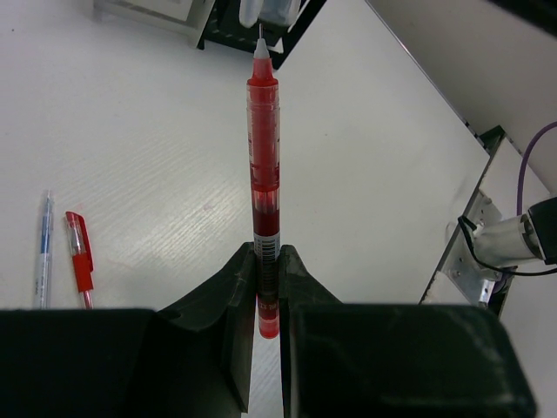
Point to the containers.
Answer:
(148, 9)

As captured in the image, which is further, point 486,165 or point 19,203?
point 486,165

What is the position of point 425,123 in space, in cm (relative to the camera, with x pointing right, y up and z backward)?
(24.7, 15.4, -57.8)

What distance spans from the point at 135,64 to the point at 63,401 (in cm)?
38.8

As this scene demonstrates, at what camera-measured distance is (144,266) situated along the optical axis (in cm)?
29.1

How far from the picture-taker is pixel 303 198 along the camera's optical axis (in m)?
0.40

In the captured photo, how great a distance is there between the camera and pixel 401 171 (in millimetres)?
501

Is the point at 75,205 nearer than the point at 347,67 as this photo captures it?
Yes

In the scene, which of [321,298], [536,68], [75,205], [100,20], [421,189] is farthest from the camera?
[536,68]

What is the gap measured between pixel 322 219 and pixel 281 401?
19.4 cm

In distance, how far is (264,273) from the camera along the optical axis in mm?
129

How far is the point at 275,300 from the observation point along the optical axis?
13.5cm

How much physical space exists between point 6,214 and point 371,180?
0.40m

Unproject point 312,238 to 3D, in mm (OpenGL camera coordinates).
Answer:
(35, -28, -384)

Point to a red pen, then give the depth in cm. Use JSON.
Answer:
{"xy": [264, 157], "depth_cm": 10.7}

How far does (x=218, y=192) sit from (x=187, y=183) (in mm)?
32

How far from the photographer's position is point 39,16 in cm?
31.9

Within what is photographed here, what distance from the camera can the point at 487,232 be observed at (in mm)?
488

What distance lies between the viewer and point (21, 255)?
0.826 ft
